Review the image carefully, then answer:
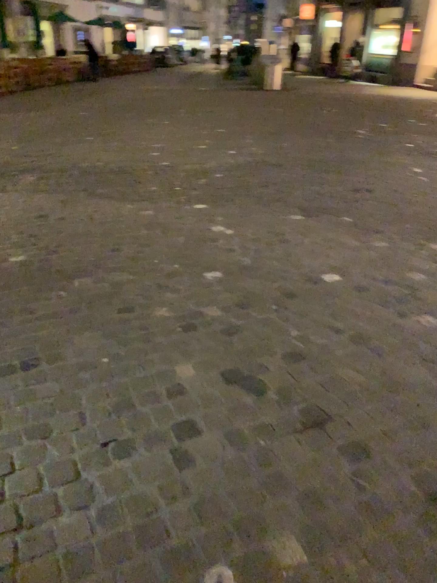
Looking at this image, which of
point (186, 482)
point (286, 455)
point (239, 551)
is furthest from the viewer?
point (286, 455)

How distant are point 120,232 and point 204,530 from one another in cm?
250

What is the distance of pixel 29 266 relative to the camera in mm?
2998

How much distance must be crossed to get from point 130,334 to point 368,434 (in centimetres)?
115

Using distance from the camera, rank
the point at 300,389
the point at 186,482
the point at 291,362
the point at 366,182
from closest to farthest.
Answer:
the point at 186,482
the point at 300,389
the point at 291,362
the point at 366,182

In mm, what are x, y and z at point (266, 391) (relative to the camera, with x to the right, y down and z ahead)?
(194, 424, 1922)

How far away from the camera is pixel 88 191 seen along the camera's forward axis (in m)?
4.45

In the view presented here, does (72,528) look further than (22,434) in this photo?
No

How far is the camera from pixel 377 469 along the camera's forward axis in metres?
1.58

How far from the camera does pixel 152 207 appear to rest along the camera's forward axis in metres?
4.03

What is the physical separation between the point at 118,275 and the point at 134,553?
179 centimetres

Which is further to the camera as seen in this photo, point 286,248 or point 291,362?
point 286,248

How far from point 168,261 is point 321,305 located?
1.02 meters

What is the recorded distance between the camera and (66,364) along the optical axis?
2074 mm

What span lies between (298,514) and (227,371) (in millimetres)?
725

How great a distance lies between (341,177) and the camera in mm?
4801

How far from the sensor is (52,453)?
1625mm

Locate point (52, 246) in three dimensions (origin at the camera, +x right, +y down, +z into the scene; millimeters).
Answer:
(-1128, -267, 3297)

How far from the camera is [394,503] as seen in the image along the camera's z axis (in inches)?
57.4

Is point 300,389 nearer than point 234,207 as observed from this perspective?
Yes

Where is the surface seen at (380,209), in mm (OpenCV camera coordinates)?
(1338, -622, 3975)

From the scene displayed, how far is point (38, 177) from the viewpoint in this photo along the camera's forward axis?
4.85 meters

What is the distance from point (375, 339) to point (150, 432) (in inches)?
45.7
